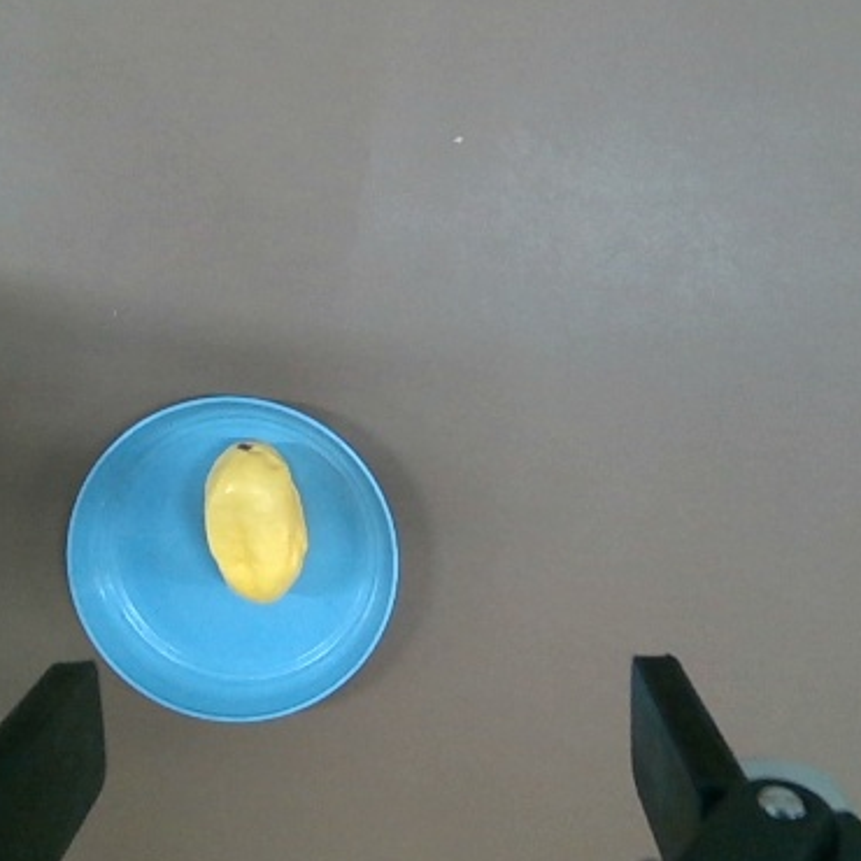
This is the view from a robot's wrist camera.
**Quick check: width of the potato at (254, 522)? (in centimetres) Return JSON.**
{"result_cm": 5.5}

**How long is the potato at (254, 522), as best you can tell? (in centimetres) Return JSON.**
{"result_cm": 8.9}

